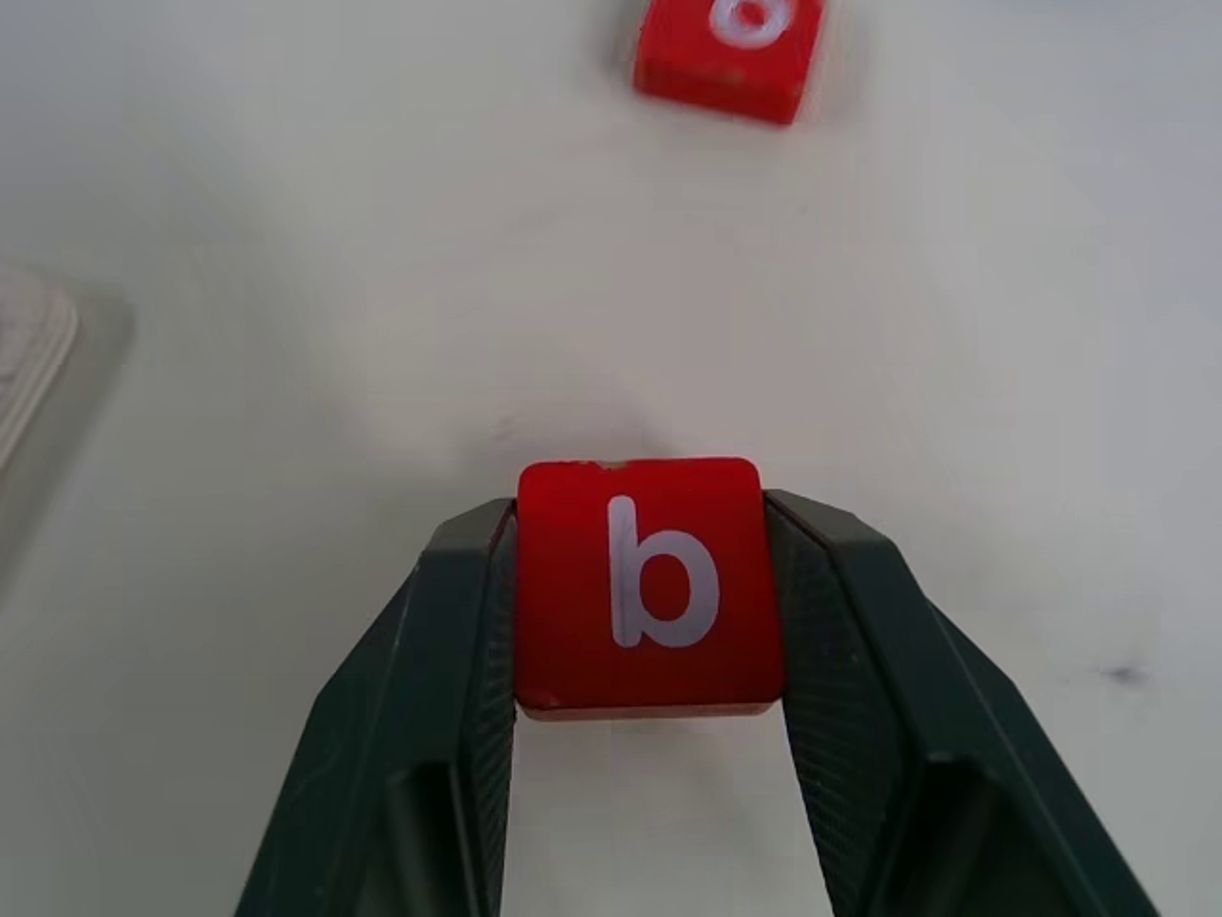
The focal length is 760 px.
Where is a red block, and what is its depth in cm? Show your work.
Location: (646, 593)
Endpoints: (643, 460), (650, 712)
Size in the image = √((650 − 643)² + (712 − 460)²) = 252 px
Physical size ≈ 3.1 cm
Depth = focal length × physical size ÷ size in the image = 760 × 3.1 ÷ 252 = 9.3 cm
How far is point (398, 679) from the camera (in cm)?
6.3
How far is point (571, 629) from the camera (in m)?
0.089
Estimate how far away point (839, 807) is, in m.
0.071
